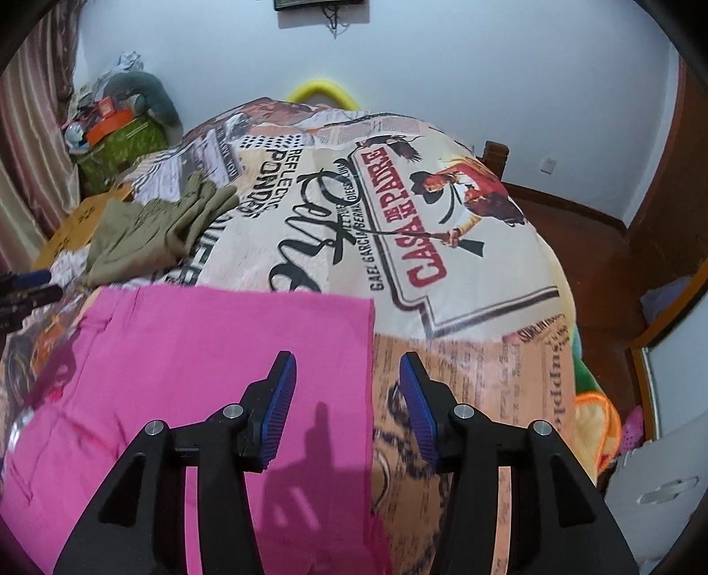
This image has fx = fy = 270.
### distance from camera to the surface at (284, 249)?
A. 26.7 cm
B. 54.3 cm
A. 26.7 cm

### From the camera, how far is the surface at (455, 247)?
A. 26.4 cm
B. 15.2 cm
A. 26.4 cm

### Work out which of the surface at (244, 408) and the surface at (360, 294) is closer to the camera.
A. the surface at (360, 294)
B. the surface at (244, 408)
B. the surface at (244, 408)

